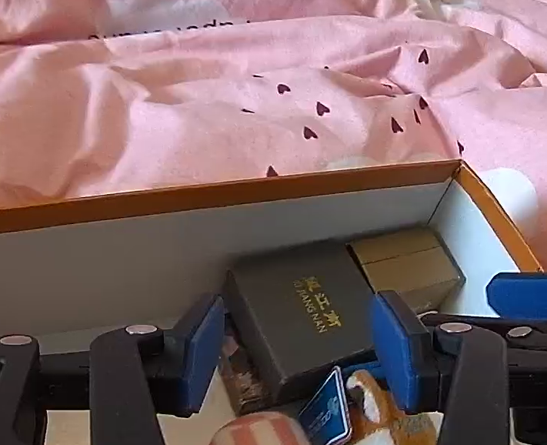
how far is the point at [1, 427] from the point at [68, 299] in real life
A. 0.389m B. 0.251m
B.

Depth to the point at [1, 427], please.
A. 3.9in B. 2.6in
B.

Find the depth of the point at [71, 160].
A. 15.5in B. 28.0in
A.

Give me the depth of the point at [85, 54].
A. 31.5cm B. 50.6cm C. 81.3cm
B.

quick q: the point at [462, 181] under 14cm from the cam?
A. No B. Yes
A.

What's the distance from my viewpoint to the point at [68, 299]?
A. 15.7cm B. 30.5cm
B.

